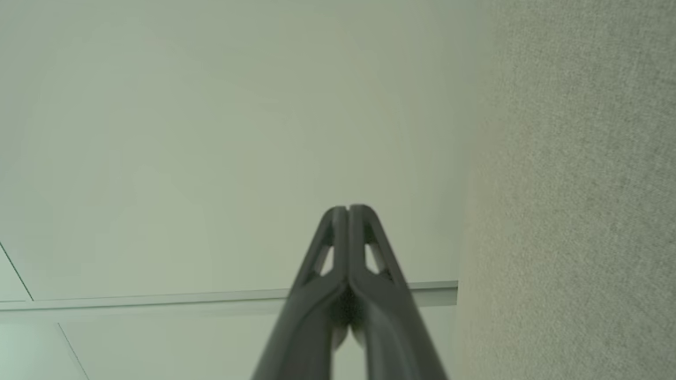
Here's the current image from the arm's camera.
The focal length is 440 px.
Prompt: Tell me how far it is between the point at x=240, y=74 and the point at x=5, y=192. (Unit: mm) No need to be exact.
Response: 482 millimeters

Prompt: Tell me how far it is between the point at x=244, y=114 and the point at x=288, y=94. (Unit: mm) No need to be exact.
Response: 77 millimeters

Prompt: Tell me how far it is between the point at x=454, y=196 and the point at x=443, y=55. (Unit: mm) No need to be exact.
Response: 254 millimeters

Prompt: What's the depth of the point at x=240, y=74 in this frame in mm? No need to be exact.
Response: 663 millimeters

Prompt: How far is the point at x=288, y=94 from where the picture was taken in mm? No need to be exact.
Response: 682 millimeters

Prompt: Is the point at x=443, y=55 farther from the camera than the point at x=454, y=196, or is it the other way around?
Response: the point at x=454, y=196

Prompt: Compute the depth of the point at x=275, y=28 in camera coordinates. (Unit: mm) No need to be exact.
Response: 630 millimeters

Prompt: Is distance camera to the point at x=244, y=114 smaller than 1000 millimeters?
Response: yes

